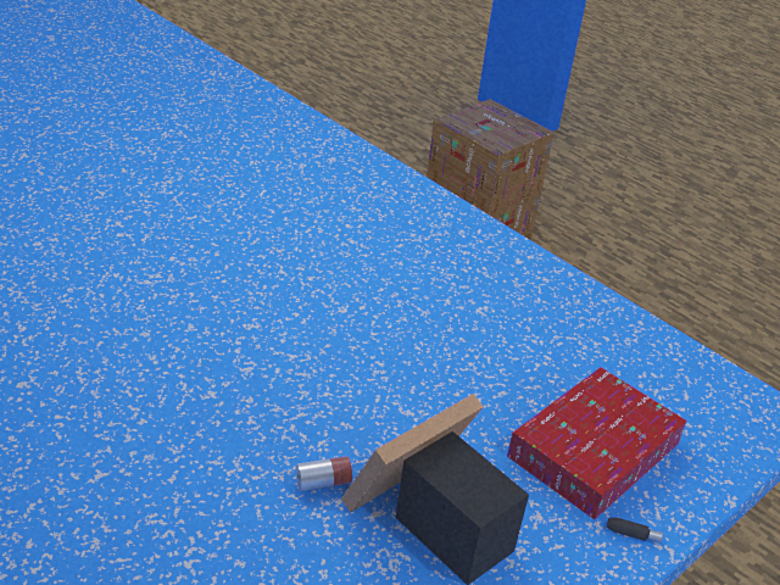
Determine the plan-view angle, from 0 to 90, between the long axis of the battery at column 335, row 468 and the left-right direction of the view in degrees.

17

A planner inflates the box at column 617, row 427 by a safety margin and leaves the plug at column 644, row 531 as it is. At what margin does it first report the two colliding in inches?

0.4

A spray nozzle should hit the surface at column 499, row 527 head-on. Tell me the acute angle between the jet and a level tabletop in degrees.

0

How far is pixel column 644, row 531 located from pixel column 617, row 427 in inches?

4.6

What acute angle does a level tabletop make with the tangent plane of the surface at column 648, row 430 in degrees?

0

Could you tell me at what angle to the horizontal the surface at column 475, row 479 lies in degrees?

0

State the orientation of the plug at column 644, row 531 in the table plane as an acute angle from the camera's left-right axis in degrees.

16

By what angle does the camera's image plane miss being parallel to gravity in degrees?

37

